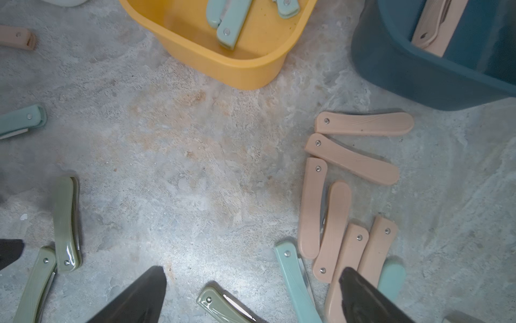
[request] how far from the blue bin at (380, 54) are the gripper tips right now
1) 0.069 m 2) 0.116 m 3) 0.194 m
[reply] 3)
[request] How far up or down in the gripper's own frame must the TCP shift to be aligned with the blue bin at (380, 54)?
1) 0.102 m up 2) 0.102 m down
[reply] 1)
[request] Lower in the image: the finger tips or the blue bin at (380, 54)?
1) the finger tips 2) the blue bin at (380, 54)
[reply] 1)
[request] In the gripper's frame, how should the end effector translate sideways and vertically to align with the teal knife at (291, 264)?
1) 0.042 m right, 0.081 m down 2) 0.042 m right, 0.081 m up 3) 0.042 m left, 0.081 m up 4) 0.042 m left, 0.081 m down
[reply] 1)
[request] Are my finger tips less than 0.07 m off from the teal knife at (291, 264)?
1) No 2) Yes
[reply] 1)
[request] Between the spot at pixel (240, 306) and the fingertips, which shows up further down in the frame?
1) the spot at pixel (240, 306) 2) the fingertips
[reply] 1)
